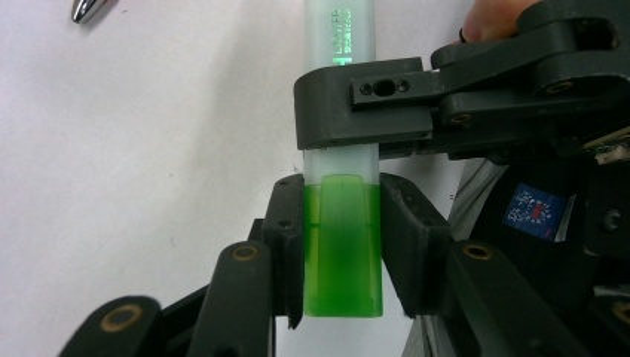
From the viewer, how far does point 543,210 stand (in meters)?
0.305

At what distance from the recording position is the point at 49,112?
0.144 meters

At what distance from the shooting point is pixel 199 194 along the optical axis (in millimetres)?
155

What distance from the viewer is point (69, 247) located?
140mm

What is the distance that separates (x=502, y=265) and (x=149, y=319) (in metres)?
0.064

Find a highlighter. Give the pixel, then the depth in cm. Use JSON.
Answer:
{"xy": [342, 185], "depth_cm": 8.5}

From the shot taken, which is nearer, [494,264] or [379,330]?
[494,264]

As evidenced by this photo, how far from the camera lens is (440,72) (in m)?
0.078

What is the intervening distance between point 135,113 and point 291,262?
125 mm

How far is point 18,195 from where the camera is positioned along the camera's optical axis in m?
0.138

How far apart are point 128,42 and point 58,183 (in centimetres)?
7.3

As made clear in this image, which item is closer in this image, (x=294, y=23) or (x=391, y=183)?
(x=391, y=183)

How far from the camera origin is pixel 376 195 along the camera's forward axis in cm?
8.6

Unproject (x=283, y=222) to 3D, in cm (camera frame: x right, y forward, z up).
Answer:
(-0.7, 7.4, -1.0)

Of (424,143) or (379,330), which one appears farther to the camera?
(379,330)

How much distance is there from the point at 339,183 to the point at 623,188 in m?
0.099

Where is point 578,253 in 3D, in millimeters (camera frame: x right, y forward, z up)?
(227, 276, -64)

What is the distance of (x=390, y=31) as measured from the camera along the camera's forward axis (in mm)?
188
